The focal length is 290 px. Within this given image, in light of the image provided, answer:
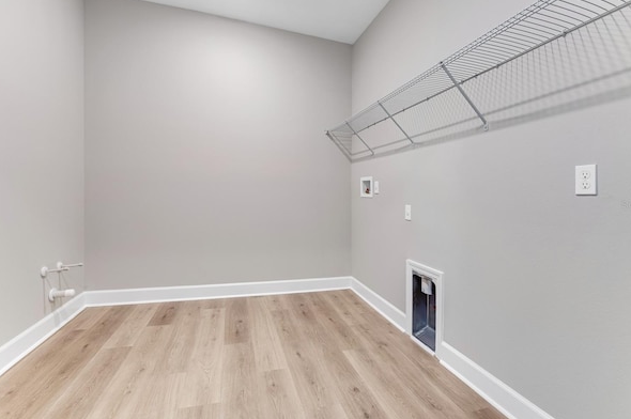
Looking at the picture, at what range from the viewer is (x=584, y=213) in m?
1.07

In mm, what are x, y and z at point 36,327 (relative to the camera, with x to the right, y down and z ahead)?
(-1893, 802, 1986)

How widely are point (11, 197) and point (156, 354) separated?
1304mm

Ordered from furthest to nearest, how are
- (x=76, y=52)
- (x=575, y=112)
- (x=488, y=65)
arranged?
(x=76, y=52) → (x=488, y=65) → (x=575, y=112)

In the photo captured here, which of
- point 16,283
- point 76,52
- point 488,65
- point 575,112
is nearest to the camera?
point 575,112

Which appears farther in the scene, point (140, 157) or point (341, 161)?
point (341, 161)

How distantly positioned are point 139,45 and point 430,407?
354 cm

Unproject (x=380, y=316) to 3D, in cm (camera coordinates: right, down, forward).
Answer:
(56, 92, 249)

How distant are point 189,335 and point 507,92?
251 centimetres

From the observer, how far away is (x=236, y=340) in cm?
207

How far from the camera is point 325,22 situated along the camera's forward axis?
282 centimetres

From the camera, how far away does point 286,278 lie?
310 cm

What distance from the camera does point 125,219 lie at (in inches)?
106

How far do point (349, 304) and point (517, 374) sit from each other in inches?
61.8

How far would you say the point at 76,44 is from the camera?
242 cm

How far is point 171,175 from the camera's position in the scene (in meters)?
2.77

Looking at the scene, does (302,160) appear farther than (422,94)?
Yes

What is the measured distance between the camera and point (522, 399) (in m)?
1.32

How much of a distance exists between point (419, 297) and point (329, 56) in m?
2.64

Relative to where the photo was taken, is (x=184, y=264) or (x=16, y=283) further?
(x=184, y=264)

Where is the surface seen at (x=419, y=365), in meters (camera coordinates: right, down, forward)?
(0.65, 0.96, 1.79)

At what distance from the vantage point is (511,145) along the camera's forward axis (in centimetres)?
136

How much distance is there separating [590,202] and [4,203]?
2918 millimetres
